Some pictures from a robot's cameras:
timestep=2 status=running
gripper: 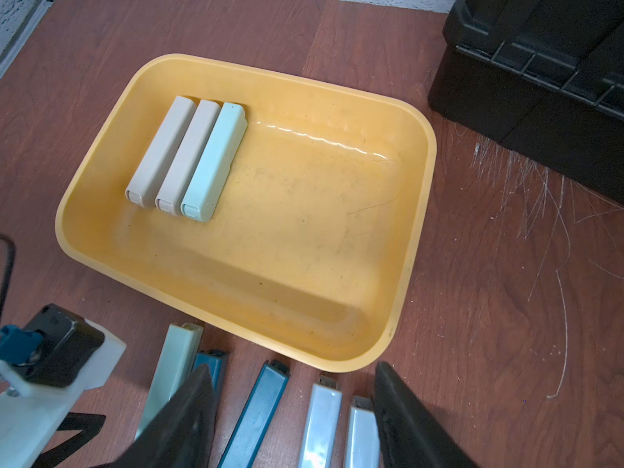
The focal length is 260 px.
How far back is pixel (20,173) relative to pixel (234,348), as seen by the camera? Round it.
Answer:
0.07 m
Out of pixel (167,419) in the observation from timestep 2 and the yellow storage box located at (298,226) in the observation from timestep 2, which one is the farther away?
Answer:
The yellow storage box located at (298,226) in the observation from timestep 2
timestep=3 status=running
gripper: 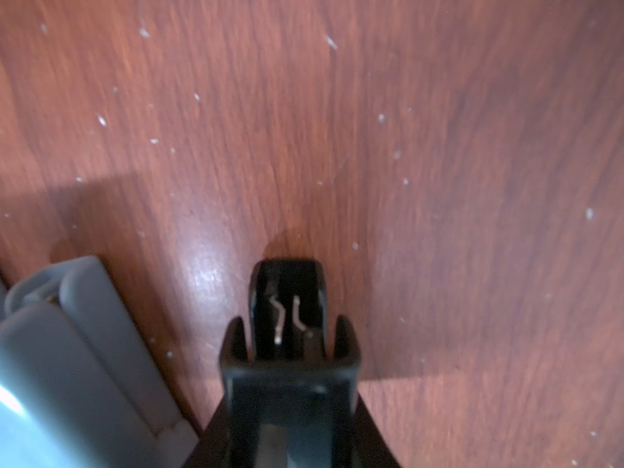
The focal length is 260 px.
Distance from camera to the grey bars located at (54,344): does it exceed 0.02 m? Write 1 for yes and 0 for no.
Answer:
1
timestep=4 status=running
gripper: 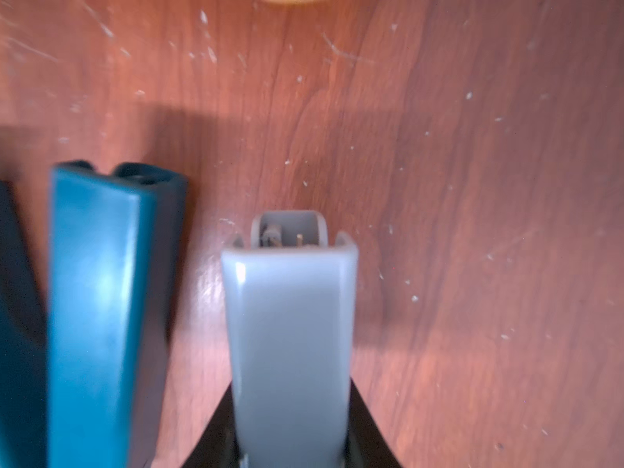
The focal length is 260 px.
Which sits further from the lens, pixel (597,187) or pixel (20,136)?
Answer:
Pixel (597,187)
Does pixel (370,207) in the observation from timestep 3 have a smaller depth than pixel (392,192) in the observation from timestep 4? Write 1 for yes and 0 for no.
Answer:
1
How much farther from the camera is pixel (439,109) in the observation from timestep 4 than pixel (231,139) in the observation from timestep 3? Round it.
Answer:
0.03 m
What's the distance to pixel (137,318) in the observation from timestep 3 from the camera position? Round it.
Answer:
0.08 m
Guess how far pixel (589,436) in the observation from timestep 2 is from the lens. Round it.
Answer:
0.25 m
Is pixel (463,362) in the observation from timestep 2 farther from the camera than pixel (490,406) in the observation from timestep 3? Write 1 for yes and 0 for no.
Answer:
1
